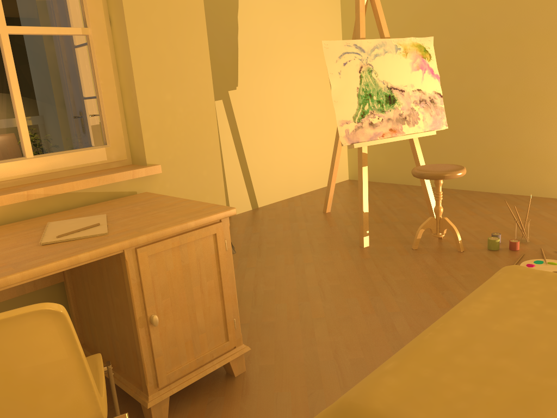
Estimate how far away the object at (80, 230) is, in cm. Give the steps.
Endpoints: (56, 237), (100, 224)
Physical size ≈ 16.2 cm
Apparent size = √((100 − 56)² + (237 − 224)²) = 46 px
Focal length ≈ 480 px
Distance from the camera = focal length × physical size / apparent size = 480 × 16.2 / 46 = 169.0 cm
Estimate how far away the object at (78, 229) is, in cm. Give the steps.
Endpoints: (42, 234), (107, 224)
Physical size ≈ 23.8 cm
Apparent size = √((107 − 42)² + (234 − 224)²) = 66 px
Distance from the camera = focal length × physical size / apparent size = 480 × 23.8 / 66 = 173.1 cm
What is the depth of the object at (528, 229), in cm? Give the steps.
Endpoints: (525, 222), (525, 242)
Physical size ≈ 13.8 cm
Apparent size = 242 − 222 = 20 px
Distance from the camera = focal length × physical size / apparent size = 480 × 13.8 / 20 = 331.2 cm
